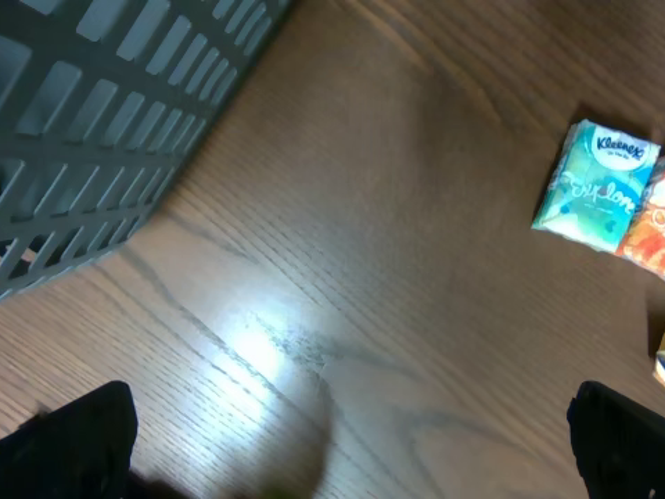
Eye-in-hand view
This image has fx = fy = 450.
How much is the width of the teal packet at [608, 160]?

roughly 5.4 cm

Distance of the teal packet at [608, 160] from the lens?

roughly 28.1 cm

